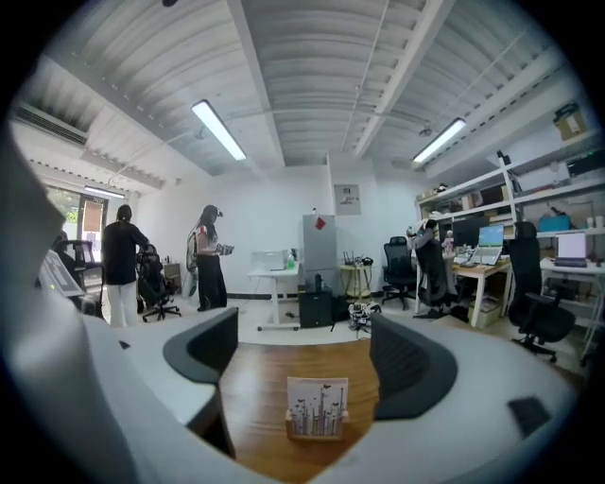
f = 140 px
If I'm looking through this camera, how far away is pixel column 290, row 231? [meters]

2.701 meters

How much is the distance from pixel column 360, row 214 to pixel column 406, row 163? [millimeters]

2059 millimeters

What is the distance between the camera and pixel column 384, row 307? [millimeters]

1930 millimeters

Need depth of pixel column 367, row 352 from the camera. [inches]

14.2 inches

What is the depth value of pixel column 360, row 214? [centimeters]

252.0 centimeters

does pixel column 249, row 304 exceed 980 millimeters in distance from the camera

yes

